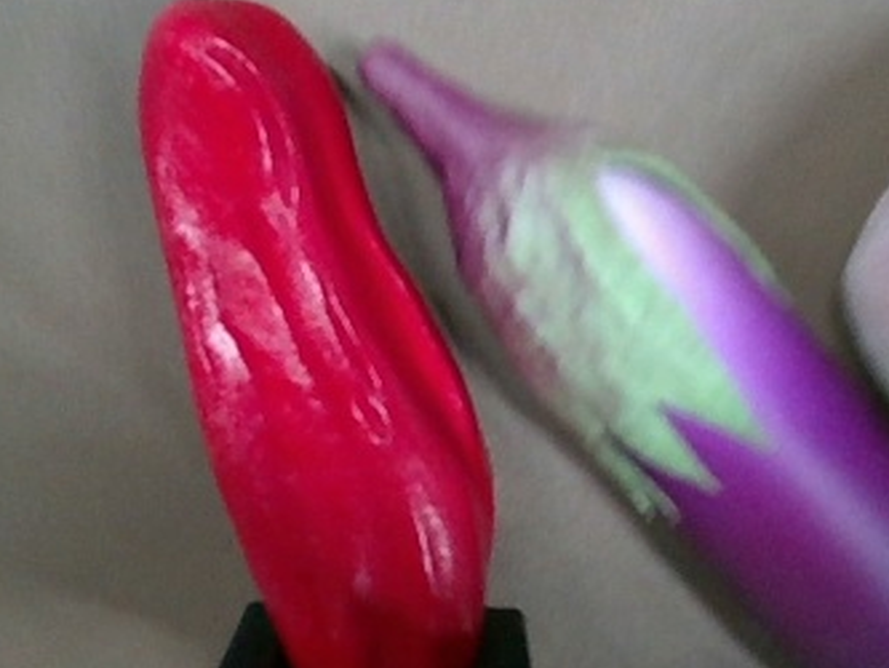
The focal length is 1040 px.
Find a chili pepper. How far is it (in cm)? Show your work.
Position in the image: (348, 458)
Opposite edges: (218, 476), (476, 422)
Size in pixels = √((476 − 218)² + (476 − 422)²) = 264 px
Real size ≈ 3.3 cm
Depth = focal length × real size ÷ size in pixels = 1040 × 3.3 ÷ 264 = 13.0 cm
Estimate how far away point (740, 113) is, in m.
0.166
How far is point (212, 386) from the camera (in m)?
0.126
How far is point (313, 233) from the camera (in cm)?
12.2
